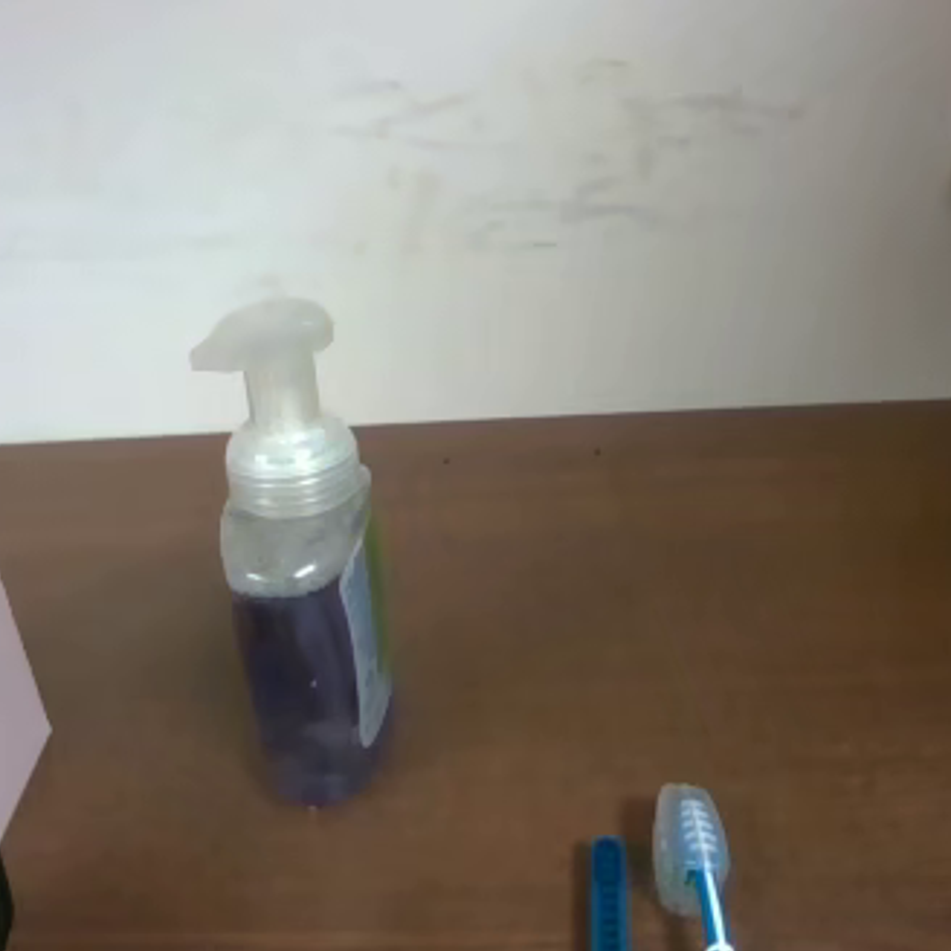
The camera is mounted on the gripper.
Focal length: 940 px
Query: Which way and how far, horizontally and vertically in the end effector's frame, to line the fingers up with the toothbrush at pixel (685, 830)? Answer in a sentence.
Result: The gripper should go 7.0 centimetres to the right and 13.6 centimetres down.
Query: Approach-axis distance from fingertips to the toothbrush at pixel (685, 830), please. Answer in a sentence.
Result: That'd be 15.2 centimetres.
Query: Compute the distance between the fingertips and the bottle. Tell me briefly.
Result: My estimate: 19.9 centimetres.
